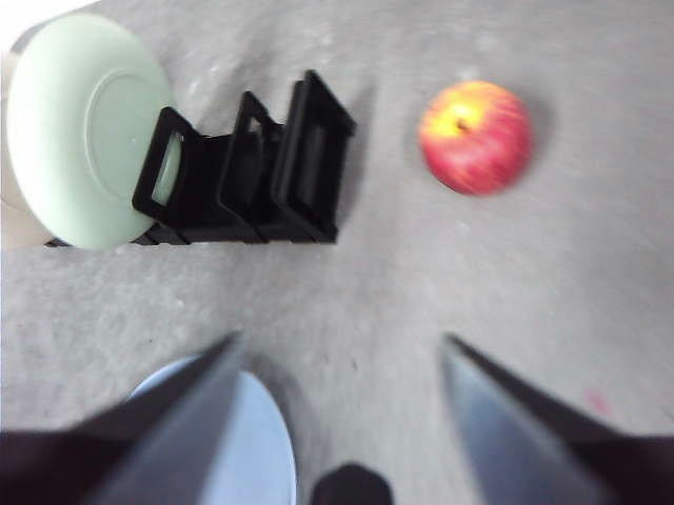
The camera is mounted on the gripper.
Compute the left/right, up/down and forward/back components of the move to the apple, in the hand frame. 8.4 cm to the right, 3.7 cm up, 19.4 cm forward
